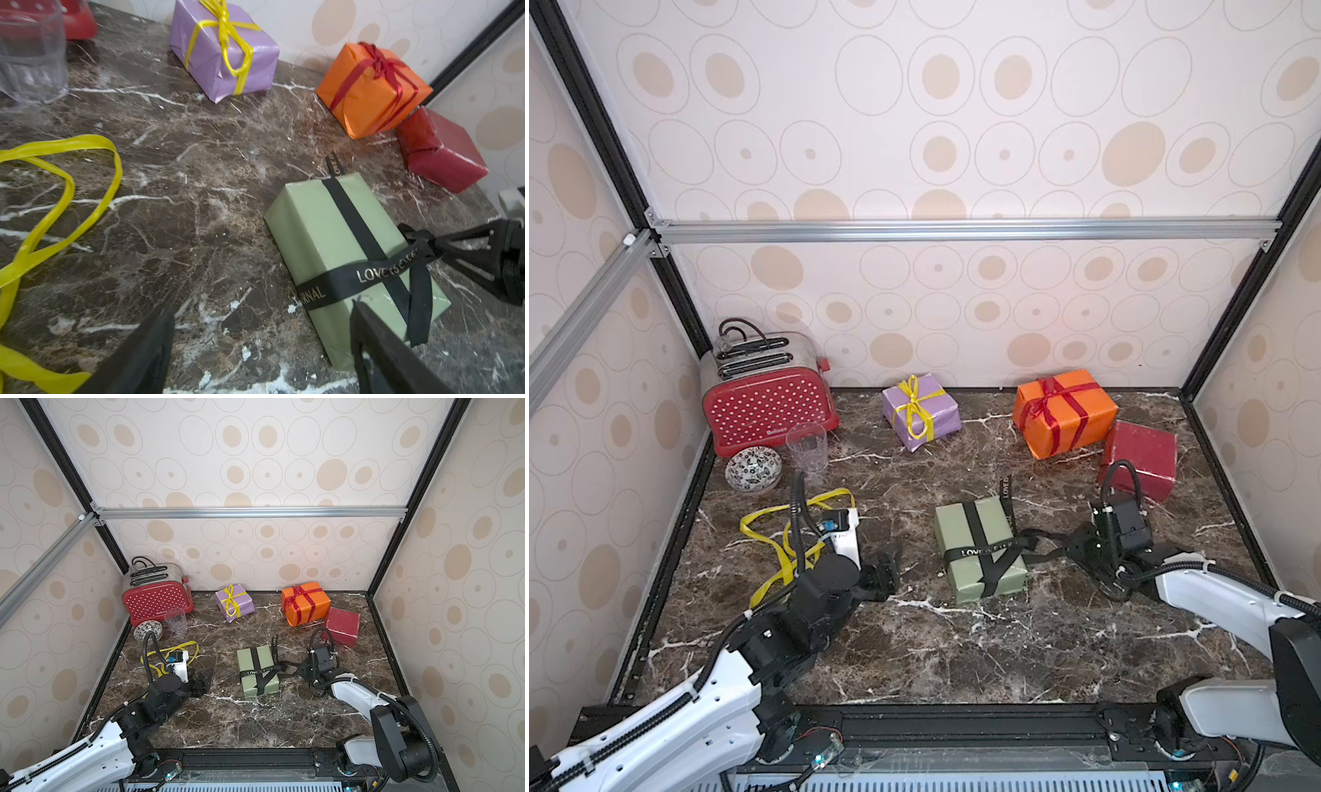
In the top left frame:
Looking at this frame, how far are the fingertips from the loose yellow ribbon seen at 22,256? 0.212 m
